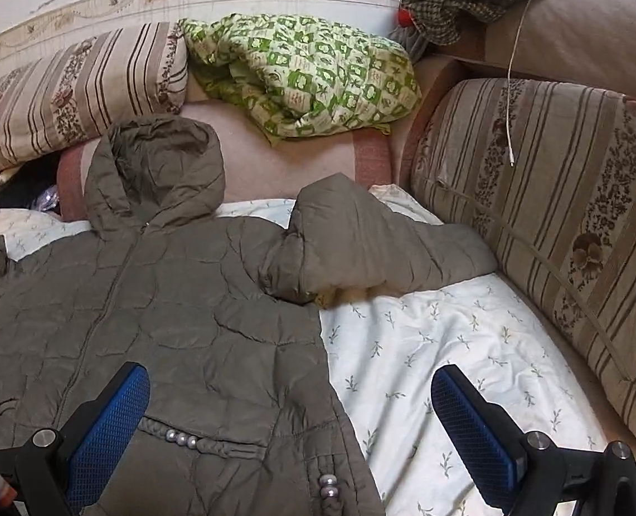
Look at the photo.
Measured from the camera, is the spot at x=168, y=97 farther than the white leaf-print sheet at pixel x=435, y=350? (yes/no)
Yes
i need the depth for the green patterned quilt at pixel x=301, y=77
593 millimeters
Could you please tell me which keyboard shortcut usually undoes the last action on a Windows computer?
Ctrl+Z
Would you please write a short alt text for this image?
A hooded quilted jacket laid out on a sheet in front of a gripper.
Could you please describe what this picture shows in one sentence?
A dark olive quilted jacket with a hood is spread out on a white leaf-print sheet, with striped cushions and a green patterned cloth bundle behind it and two blue-padded gripper fingers in the foreground.
